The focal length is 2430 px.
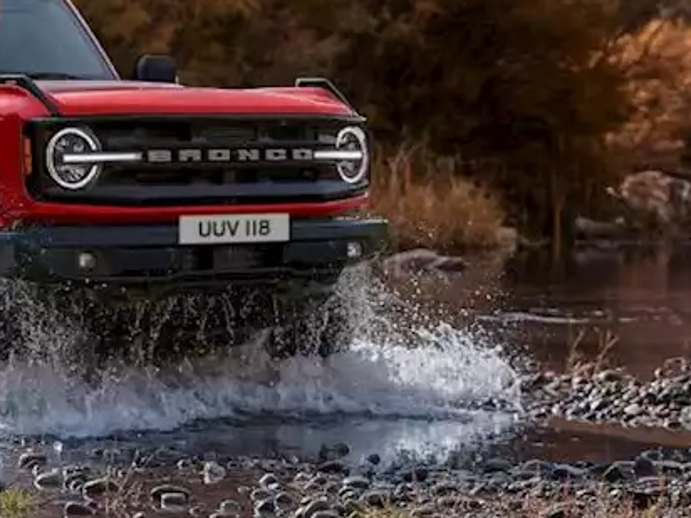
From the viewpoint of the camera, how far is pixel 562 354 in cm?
1603

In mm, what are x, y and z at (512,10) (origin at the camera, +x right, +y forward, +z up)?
(2226, 32794, 3327)

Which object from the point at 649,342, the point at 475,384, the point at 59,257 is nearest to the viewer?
the point at 59,257

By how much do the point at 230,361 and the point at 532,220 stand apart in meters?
21.6

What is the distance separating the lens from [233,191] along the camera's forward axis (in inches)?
431

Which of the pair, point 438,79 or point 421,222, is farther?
point 438,79

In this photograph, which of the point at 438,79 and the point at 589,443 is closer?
the point at 589,443

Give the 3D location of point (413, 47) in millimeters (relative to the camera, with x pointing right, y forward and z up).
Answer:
(889, 32074, 2778)

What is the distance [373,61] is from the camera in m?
31.7

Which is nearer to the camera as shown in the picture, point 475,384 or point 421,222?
point 475,384

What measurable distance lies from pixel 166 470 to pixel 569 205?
2432 centimetres

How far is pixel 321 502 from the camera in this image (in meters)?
8.44

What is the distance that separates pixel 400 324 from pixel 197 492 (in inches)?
251

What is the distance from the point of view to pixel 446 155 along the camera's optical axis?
32731 millimetres

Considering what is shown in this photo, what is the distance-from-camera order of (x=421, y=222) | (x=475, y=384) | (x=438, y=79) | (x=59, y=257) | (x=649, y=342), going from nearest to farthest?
(x=59, y=257), (x=475, y=384), (x=649, y=342), (x=421, y=222), (x=438, y=79)

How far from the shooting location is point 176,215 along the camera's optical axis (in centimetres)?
1065

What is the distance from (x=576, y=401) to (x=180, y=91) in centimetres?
295

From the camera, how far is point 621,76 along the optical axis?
33.4 metres

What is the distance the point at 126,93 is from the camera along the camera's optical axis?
10793 mm

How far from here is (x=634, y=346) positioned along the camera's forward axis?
1683 centimetres

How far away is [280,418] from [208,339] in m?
0.63

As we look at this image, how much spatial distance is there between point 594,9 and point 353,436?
23.4 metres

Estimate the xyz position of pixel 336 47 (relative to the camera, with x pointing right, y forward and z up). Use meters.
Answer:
(-0.11, 29.74, 2.58)
